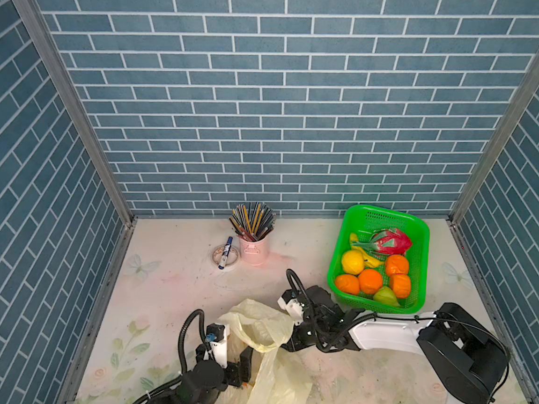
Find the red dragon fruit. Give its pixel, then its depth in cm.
(387, 241), 106.8 cm
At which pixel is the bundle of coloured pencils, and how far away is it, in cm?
(253, 222), 105.6 cm
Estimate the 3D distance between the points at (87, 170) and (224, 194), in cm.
41.6
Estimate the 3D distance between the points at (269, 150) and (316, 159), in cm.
15.1
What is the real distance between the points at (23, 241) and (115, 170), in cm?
42.1
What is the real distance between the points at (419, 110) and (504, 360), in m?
0.722
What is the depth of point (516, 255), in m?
0.972
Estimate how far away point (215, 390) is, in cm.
62.2
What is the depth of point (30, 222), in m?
0.784
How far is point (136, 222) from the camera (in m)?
1.225
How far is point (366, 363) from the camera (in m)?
0.904
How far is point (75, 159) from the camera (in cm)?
96.5
